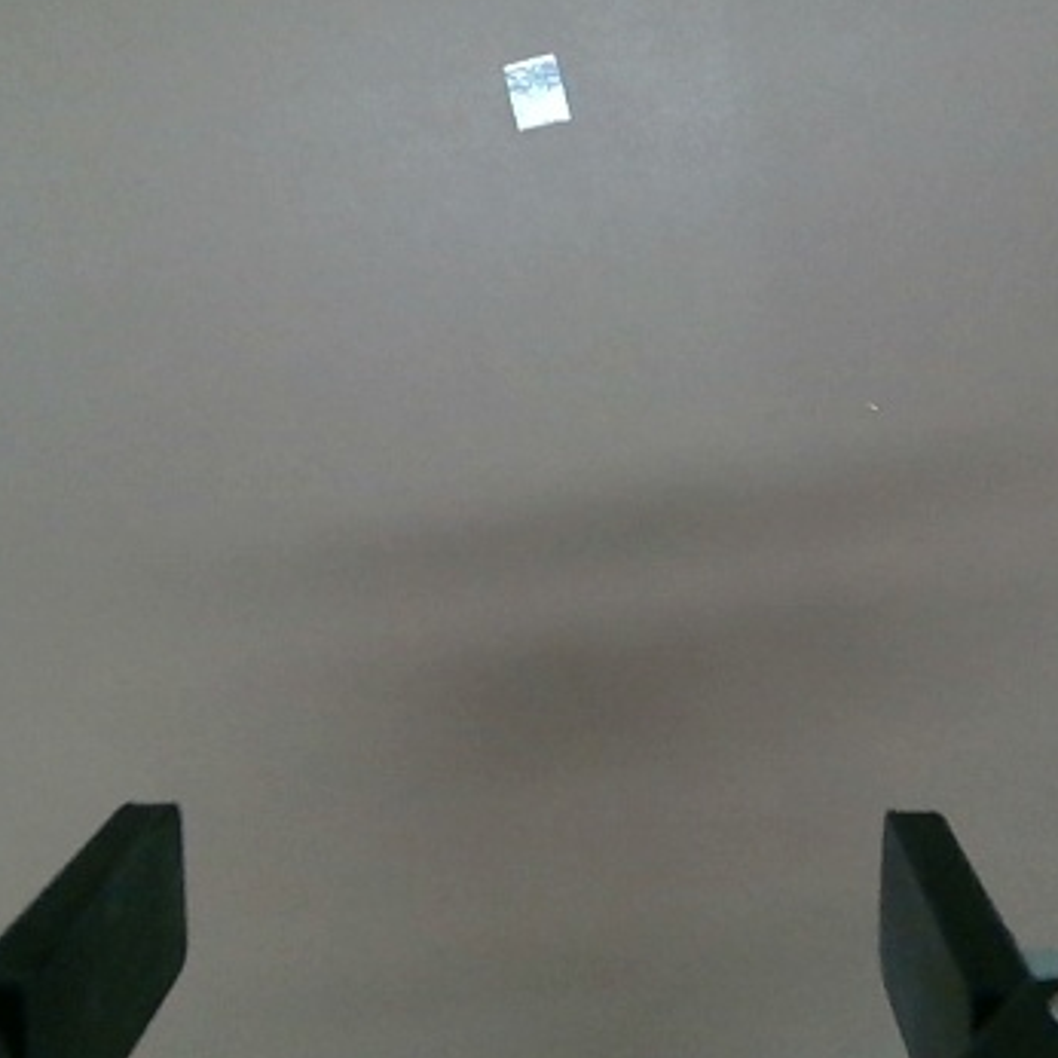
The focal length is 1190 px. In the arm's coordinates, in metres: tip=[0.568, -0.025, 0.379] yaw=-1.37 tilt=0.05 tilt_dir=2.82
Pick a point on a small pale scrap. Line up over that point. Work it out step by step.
Small pale scrap: at (536, 96)
Going straight down, the gripper lands at: (610, 412)
Error right in the image: about -0.030 m
Error up in the image: about 0.144 m
Image right, in the arm's axes = (cos(yaw), sin(yaw)) = (cos(-1.37), sin(-1.37)) = (0.199, -0.980)
Image up, in the arm's axes = (-sin(yaw), cos(yaw)) = (0.980, 0.199)
Move = error right * image right + error up * image up = -0.030 * (0.199, -0.980) + 0.144 * (0.980, 0.199) = (0.135, 0.058) m
Target = tip + move = (0.568, -0.025) + (0.135, 0.058) = (0.703, 0.033) m
Length of the move = sqrt(0.135^2 + 0.058^2) = 0.147 m
Already lined up (within 0.02 m)? 0.147 >= 0.02, so no
